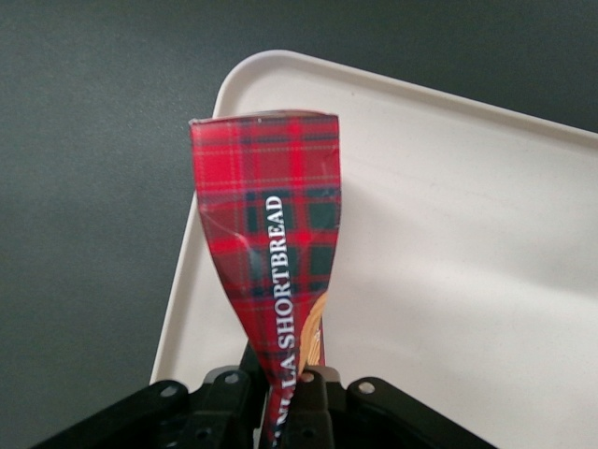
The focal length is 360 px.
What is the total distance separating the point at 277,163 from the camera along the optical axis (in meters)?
0.090

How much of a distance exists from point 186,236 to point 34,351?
0.110 m

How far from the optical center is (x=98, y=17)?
0.202 metres

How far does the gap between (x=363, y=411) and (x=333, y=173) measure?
0.218 feet

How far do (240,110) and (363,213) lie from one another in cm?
9.3

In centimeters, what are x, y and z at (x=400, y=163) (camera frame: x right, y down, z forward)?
(5.8, -3.9, 21.2)

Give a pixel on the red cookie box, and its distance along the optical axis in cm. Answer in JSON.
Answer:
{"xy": [272, 214], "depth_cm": 9.0}

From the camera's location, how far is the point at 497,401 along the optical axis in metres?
0.220

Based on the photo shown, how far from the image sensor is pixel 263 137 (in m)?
0.090

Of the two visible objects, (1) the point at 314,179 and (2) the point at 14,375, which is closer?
(1) the point at 314,179

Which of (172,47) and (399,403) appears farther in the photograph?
(172,47)

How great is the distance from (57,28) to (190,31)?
0.073 metres

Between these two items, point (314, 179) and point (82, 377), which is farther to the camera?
point (82, 377)

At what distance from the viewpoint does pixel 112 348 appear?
20.9cm

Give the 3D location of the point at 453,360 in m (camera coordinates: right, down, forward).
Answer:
(0.092, 0.079, 0.218)

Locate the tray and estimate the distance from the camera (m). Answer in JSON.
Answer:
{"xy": [467, 233], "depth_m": 0.216}

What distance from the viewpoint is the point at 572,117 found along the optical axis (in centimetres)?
21.8

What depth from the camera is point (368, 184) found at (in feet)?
0.695

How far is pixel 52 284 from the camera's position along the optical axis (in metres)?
0.206
